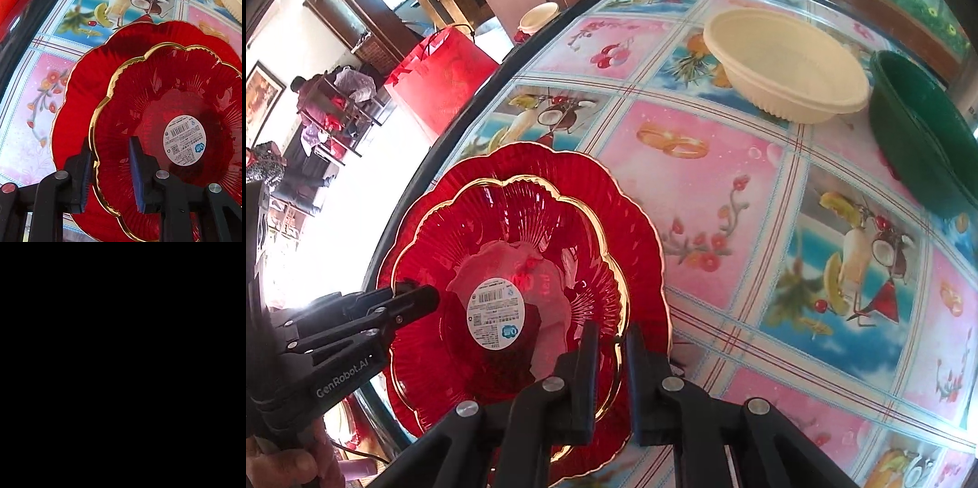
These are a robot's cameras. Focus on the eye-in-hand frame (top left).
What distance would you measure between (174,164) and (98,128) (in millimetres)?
75

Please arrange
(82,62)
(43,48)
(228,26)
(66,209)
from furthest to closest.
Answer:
(228,26) > (43,48) > (82,62) > (66,209)

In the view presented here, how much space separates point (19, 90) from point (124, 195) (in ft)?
0.42

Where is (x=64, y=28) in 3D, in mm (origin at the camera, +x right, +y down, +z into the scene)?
(-59, -97, 160)

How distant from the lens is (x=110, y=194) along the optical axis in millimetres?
105

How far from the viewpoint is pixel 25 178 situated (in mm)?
132

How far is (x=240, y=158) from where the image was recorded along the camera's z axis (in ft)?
0.46

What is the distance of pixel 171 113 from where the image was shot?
14.4cm

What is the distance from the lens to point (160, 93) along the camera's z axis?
0.14 meters

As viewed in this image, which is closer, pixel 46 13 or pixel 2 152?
pixel 2 152

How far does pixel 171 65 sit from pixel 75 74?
0.08 metres

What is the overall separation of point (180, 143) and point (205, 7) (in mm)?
212

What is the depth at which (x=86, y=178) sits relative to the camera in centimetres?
8.2

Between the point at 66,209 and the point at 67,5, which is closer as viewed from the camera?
the point at 66,209

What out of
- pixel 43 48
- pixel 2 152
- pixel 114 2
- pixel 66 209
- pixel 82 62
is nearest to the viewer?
pixel 66 209

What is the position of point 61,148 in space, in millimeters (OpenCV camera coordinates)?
(-37, 17, 104)

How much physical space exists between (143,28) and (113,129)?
0.08 meters

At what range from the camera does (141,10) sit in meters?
0.18

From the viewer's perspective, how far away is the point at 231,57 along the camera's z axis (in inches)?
5.43

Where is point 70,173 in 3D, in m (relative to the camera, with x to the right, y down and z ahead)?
(-0.024, 0.026, 0.081)

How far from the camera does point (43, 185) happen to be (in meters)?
0.07

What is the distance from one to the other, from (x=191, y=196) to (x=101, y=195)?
0.05m

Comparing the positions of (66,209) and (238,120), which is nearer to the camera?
(66,209)
